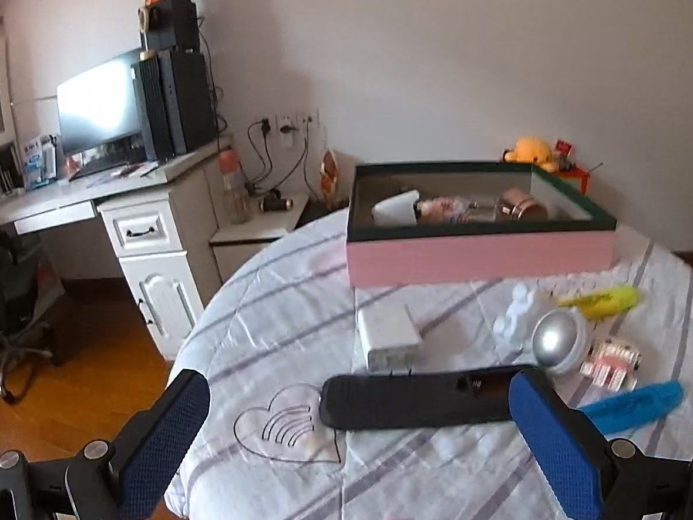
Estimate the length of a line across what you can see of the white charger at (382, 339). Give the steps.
Physical size ≈ 4.1 cm
Opposite edges: (360, 344), (418, 331)
Size in the image = √((418 - 360)² + (344 - 331)²) = 59 px
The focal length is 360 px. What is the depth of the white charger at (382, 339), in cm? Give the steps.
Distance from the camera = focal length × physical size / size in the image = 360 × 4.1 / 59 = 25.0 cm
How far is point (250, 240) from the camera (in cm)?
116.3
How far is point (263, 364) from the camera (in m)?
0.252
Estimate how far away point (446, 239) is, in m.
0.313
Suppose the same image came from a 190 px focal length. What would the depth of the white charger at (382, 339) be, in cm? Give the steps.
Distance from the camera = focal length × physical size / size in the image = 190 × 4.1 / 59 = 13.2 cm
